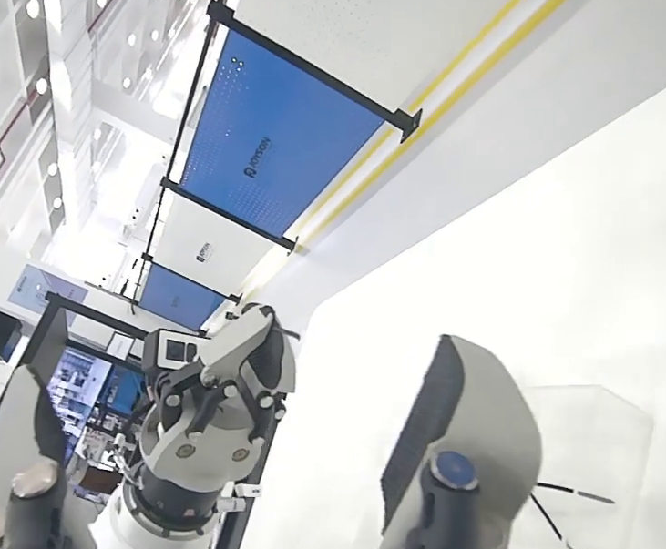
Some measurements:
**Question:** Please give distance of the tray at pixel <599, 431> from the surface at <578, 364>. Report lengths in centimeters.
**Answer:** 4.8 cm

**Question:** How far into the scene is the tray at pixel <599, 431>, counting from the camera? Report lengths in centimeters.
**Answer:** 28.1 cm

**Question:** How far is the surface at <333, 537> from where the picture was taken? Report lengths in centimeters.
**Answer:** 43.7 cm

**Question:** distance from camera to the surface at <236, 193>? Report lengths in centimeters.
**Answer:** 177.8 cm

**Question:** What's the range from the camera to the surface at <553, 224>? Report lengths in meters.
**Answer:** 0.394 m

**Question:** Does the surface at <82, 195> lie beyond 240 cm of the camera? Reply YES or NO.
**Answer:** YES

